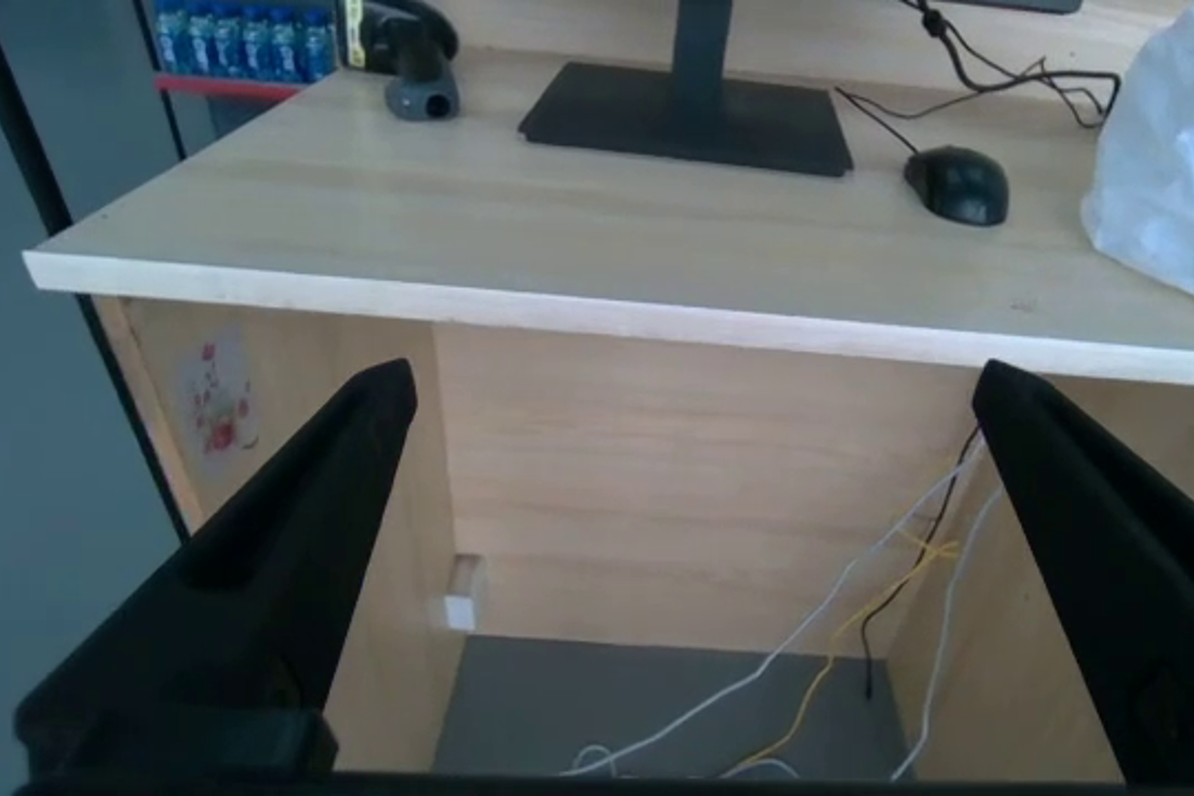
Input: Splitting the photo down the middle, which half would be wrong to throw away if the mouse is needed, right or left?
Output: Right
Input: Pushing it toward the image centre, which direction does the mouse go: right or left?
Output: Left
